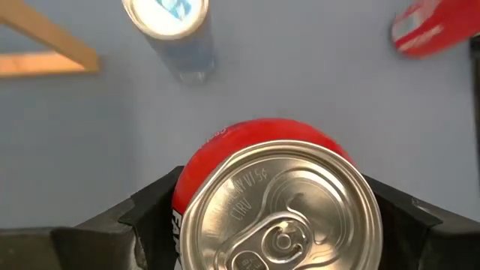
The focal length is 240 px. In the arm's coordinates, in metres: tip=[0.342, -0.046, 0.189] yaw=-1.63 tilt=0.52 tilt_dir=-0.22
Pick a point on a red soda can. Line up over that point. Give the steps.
Red soda can: pixel (281, 210)
Spot straight below the gripper: (264, 179)
Error right in the picture ≈ -0.002 m
Error up in the picture ≈ -0.009 m
Picture right, in the arm's axes = (cos(yaw), sin(yaw)) = (cos(-1.63), sin(-1.63)) = (-0.059, -0.998)
Picture up, in the arm's axes = (-sin(yaw), cos(yaw)) = (0.998, -0.059)
Move = error right · picture right + error up · picture up = -0.002 · (-0.059, -0.998) + (-0.009) · (0.998, -0.059) = (-0.009, 0.003) m
Target = tip + move = (0.342, -0.046) + (-0.009, 0.003) = (0.333, -0.043) m
Length of the move = √((-0.009)² + 0.003²) = 0.009 m
Lined up before the move (within 0.02 m)? 0.009 < 0.02, so yes
